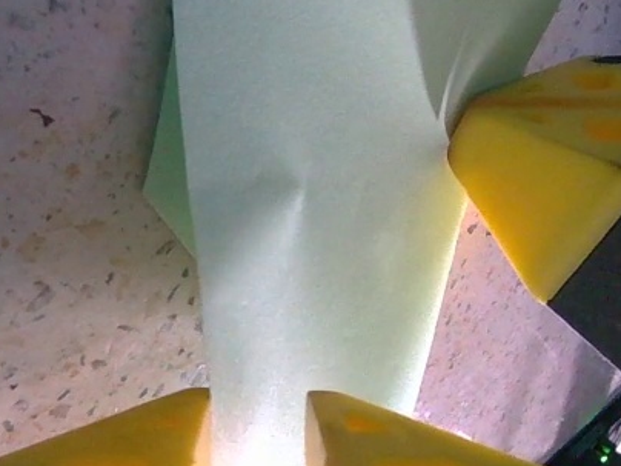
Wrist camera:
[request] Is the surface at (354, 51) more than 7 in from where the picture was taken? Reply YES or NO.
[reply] NO
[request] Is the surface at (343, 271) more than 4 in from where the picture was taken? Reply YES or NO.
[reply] YES
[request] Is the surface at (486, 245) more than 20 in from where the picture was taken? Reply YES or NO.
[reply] NO
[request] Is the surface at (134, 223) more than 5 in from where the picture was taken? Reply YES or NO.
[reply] NO
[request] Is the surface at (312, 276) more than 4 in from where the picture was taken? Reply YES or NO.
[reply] YES
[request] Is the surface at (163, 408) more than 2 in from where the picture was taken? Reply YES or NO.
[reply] YES
